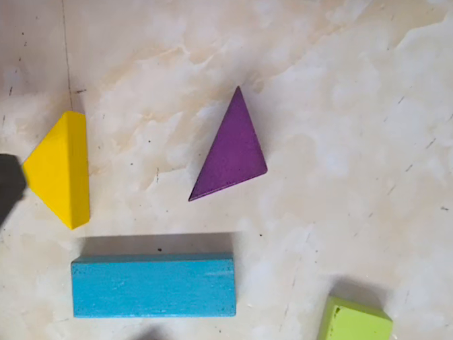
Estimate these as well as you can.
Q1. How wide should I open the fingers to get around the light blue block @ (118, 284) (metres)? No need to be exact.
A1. 0.03 metres.

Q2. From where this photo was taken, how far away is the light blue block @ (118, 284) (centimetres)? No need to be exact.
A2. 25 centimetres.

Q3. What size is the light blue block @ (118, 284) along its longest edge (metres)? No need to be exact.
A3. 0.09 metres.

